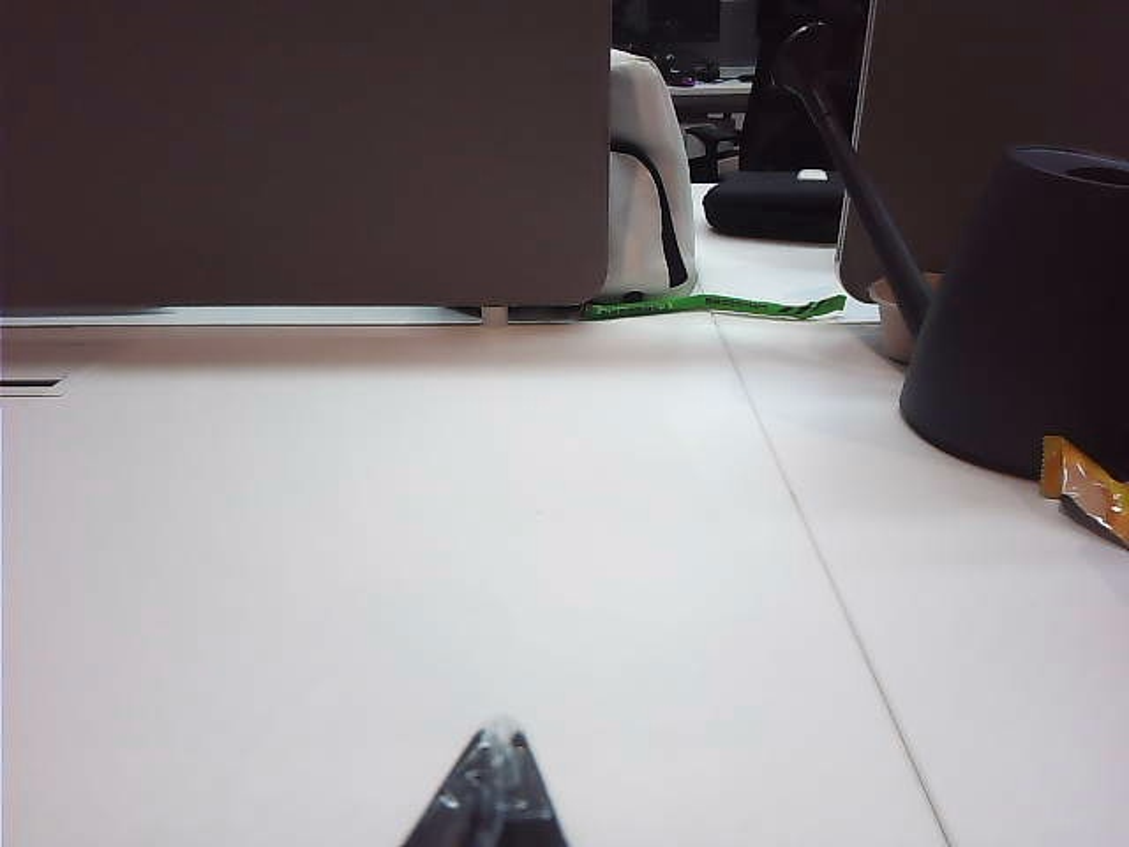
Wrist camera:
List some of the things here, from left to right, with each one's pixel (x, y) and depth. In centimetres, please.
1. dark desk divider panel: [166, 152]; 64.4 cm
2. white backpack: [651, 237]; 75.7 cm
3. green lanyard: [702, 300]; 76.6 cm
4. black pouch: [768, 205]; 102.2 cm
5. dark desk divider panel: [949, 85]; 63.6 cm
6. orange snack wrapper: [1071, 477]; 44.6 cm

